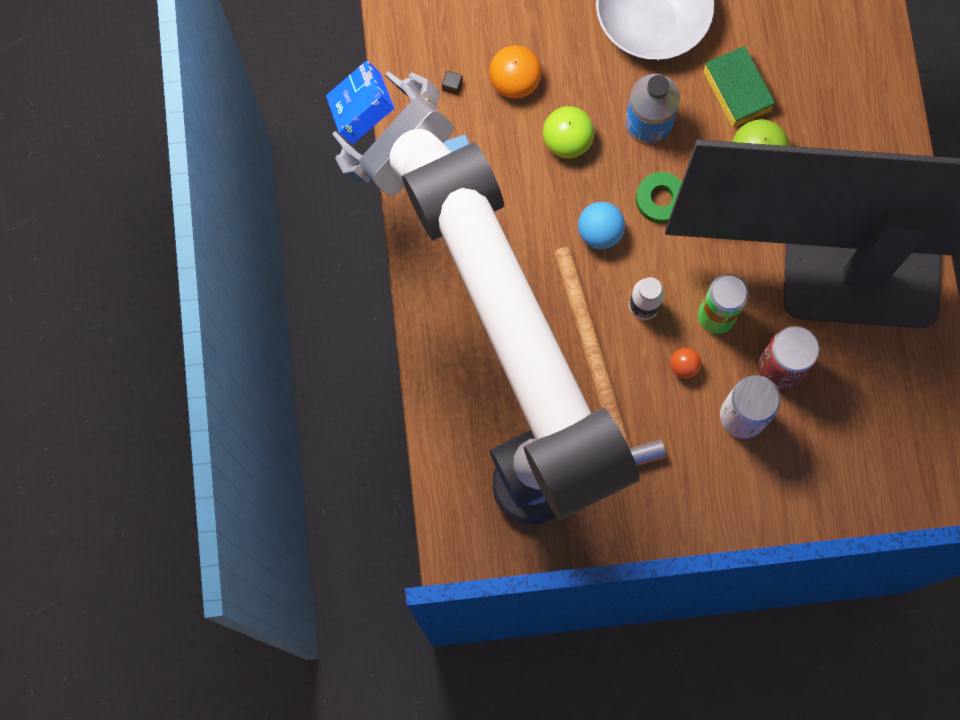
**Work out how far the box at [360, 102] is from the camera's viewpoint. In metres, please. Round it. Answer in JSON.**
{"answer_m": 2.1}

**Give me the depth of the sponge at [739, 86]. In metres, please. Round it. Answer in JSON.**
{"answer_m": 2.4}

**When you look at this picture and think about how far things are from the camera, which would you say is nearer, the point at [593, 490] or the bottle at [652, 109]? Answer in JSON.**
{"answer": "point at [593, 490]"}

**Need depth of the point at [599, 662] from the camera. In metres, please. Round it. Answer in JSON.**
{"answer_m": 2.9}

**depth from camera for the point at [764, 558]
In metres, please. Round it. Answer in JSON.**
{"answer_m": 2.0}

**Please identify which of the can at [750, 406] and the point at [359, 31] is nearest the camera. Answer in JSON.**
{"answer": "can at [750, 406]"}

